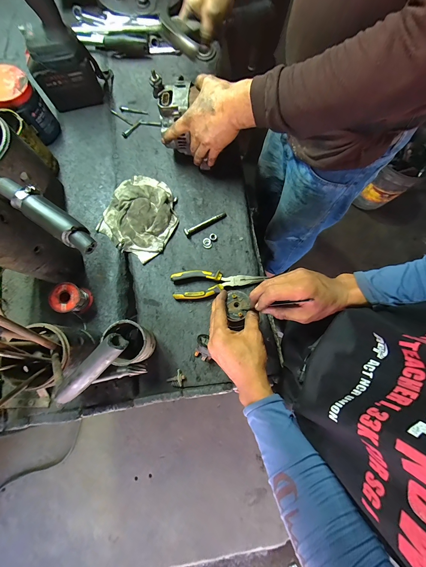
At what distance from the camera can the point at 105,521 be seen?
3.781 ft

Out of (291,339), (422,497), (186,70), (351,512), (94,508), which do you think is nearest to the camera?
(422,497)

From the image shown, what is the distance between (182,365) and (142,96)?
645 millimetres

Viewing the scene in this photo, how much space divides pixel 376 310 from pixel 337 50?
0.343 metres

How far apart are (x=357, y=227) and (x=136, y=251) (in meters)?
1.460

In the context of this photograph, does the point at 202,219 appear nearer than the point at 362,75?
No

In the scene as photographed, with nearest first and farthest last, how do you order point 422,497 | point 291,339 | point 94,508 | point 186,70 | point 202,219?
point 422,497, point 291,339, point 202,219, point 186,70, point 94,508

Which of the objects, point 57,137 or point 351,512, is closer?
point 351,512

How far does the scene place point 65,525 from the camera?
1162 millimetres

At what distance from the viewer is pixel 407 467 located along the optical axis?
0.179 meters

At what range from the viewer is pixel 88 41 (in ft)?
1.987

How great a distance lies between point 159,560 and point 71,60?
1837 mm

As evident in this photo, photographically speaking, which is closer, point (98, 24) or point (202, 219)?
point (202, 219)

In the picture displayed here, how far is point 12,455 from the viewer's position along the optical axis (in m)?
1.162

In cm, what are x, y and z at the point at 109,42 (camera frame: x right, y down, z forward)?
(-25.7, -59.9, 59.9)

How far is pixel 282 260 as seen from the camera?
1.116 metres

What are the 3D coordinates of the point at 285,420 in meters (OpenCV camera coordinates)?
(0.098, 0.186, 0.327)

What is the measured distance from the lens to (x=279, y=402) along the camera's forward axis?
34.3cm

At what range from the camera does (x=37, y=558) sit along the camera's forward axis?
113.0 centimetres

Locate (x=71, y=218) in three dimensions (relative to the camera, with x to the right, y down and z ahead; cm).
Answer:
(-16.2, -7.4, 27.5)

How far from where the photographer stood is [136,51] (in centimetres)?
61.1

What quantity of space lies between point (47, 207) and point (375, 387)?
1.331ft

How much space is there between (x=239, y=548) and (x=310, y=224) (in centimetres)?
153.2
